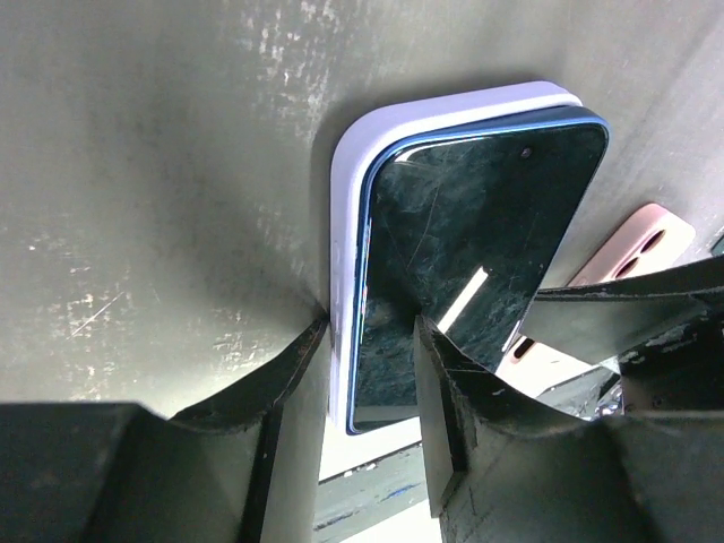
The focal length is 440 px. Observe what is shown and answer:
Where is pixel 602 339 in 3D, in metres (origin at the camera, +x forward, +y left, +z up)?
(0.189, -0.101, -0.029)

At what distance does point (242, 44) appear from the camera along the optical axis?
7.9 centimetres

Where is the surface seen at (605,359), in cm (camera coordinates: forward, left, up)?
(19.8, -10.8, -3.9)

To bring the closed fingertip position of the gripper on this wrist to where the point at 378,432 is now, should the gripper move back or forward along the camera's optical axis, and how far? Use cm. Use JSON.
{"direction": "forward", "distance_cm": 9.0}

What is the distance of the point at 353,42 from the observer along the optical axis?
89 mm

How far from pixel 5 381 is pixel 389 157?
4.01 inches

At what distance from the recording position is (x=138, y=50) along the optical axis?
71 millimetres

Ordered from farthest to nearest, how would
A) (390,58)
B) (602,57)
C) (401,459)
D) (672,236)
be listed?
(401,459) > (672,236) > (602,57) > (390,58)

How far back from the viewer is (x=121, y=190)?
0.09 m

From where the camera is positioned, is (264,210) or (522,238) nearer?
(264,210)

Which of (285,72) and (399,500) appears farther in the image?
(399,500)

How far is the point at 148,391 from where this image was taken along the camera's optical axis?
5.01 inches

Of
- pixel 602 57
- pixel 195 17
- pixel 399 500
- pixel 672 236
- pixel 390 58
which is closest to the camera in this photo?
pixel 195 17

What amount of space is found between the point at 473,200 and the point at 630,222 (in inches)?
5.56

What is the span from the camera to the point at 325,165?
0.10 meters

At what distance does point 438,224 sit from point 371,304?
0.03m

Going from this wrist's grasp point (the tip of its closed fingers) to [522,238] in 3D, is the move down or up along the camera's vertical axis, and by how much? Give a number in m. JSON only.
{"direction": "up", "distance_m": 0.029}

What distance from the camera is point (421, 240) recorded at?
11.8 centimetres

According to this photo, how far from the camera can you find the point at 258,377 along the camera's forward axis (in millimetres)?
94

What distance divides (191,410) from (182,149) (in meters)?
0.05

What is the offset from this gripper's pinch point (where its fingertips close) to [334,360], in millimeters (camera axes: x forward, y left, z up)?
(3, 12, -11)

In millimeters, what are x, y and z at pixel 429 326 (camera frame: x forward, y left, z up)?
(134, -19, -16)

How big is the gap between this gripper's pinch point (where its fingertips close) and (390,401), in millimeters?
40

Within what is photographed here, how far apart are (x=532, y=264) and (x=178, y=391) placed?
0.12m

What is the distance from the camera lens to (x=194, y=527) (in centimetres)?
4.6

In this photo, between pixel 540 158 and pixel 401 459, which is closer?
pixel 540 158

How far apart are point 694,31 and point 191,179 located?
0.532 feet
